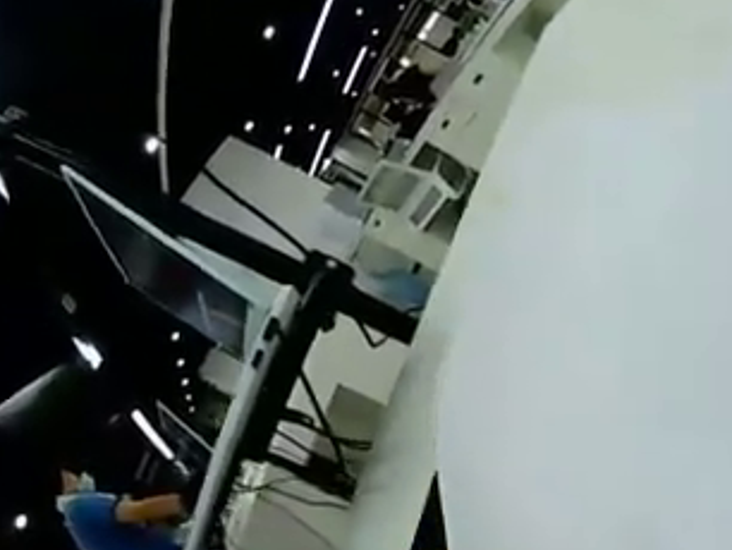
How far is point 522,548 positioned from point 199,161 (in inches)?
209.82

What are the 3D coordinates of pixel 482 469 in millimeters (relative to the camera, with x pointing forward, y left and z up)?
(219, -53, -91)

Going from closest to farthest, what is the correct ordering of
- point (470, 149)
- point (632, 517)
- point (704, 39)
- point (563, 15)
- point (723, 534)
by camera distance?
point (723, 534), point (632, 517), point (704, 39), point (563, 15), point (470, 149)

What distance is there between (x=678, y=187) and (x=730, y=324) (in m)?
0.086

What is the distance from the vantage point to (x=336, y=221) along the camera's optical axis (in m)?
4.538

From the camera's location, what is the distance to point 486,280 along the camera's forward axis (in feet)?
1.221

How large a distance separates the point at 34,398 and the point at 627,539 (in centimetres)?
172.8

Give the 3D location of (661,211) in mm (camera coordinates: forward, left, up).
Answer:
(185, -121, 31)

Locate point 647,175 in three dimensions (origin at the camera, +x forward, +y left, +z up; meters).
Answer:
(0.213, -0.130, 0.053)

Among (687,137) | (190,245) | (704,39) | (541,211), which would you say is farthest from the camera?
(190,245)

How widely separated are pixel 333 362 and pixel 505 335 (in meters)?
1.692

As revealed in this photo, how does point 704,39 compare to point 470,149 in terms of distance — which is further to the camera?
point 470,149

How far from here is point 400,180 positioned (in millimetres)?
3222

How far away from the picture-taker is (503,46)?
237.0cm

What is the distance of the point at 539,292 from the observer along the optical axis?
0.873ft

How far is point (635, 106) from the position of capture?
275 millimetres

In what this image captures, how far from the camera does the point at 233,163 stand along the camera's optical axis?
4.874 metres

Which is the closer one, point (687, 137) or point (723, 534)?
point (723, 534)

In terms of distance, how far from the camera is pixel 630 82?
30.2 cm

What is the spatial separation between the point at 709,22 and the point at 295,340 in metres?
0.403

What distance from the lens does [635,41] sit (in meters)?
0.338

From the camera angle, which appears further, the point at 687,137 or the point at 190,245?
the point at 190,245

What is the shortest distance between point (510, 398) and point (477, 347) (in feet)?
0.279
